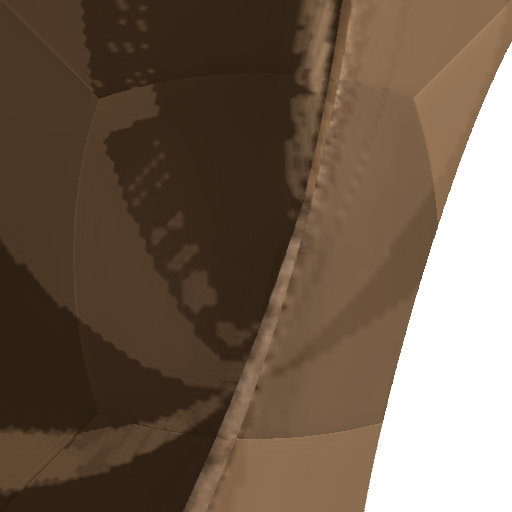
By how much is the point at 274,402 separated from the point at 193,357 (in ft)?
0.555

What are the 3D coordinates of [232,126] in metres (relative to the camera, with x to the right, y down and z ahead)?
(-0.018, -0.098, 0.158)

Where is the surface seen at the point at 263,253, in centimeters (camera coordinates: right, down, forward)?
(1.7, -0.6, 52.0)

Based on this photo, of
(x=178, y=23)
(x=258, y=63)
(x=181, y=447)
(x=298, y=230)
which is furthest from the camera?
(x=298, y=230)

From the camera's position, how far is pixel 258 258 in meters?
0.470

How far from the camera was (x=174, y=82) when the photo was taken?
8.0cm

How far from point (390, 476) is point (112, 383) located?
1257 mm

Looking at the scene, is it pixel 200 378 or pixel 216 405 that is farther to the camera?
pixel 216 405

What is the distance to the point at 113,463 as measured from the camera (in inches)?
3.70

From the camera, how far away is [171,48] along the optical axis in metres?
0.067

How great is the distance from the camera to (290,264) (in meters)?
1.603

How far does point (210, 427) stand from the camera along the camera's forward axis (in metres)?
0.504

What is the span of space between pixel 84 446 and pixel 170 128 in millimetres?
171

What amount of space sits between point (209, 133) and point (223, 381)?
0.518 m

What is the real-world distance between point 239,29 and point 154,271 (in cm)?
16.8

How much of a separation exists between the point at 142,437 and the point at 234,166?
247 mm

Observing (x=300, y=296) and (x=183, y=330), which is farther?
(x=183, y=330)

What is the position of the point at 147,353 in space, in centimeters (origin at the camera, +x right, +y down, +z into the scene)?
(-7.0, 6.3, 12.9)

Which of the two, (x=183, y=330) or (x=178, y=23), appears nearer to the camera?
(x=178, y=23)

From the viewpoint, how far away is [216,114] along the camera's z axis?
5.05 inches

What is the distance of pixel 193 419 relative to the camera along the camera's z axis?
29.5cm

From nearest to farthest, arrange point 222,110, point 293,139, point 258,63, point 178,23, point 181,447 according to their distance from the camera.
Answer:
point 178,23
point 222,110
point 258,63
point 181,447
point 293,139

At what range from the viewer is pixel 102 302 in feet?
0.271
